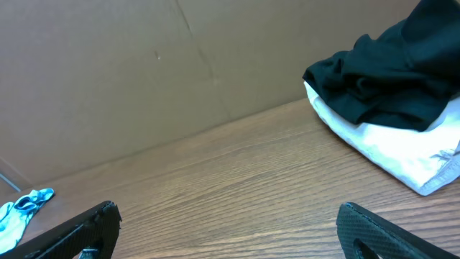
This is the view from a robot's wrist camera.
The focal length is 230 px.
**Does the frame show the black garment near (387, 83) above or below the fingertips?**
above

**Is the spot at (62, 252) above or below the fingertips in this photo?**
below

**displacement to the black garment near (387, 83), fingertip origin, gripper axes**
19.4 cm right, 0.4 cm up, 21.0 cm forward

